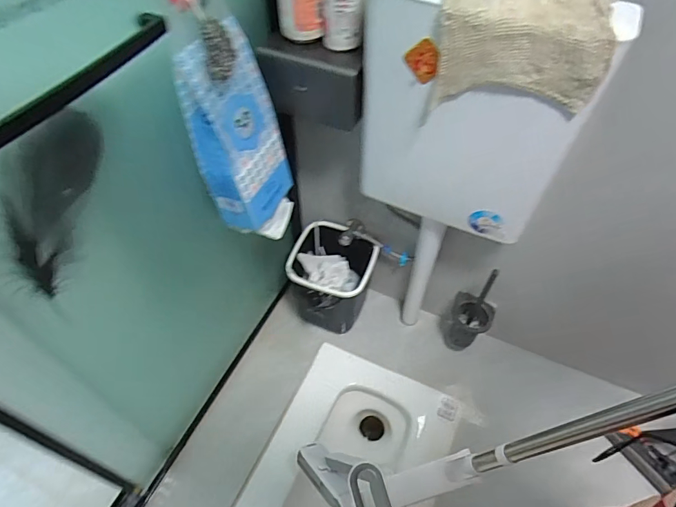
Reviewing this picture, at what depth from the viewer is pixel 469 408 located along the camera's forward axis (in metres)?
1.253

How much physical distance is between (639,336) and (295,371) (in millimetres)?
901

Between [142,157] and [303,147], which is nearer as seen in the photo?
[142,157]

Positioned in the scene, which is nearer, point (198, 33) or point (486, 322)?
point (198, 33)

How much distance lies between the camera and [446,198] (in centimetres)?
89.4

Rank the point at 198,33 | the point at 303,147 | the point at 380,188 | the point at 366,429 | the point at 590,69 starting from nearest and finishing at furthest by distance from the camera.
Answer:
1. the point at 590,69
2. the point at 198,33
3. the point at 380,188
4. the point at 303,147
5. the point at 366,429

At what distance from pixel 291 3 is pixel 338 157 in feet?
1.328

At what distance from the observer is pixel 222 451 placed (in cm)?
118.5

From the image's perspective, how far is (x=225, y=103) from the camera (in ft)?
2.503

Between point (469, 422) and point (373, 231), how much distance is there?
2.018ft

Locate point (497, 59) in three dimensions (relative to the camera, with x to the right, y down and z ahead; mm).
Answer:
(234, -283, 643)

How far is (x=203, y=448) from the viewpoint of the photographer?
117.8cm

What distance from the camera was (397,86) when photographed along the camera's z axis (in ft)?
2.498

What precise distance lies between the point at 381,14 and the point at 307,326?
3.124 ft

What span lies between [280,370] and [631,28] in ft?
3.732

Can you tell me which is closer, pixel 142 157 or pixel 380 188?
pixel 142 157

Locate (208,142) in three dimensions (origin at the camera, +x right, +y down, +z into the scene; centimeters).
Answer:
(-23.5, -19.9, 78.3)

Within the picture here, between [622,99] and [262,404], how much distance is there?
3.673 ft

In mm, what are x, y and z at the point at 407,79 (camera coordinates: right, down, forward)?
(116, -293, 736)

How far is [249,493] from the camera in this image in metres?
1.118

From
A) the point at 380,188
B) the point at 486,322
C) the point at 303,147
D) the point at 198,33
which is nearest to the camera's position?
the point at 198,33

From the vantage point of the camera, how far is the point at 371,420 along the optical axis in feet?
4.529

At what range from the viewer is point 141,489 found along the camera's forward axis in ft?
3.431
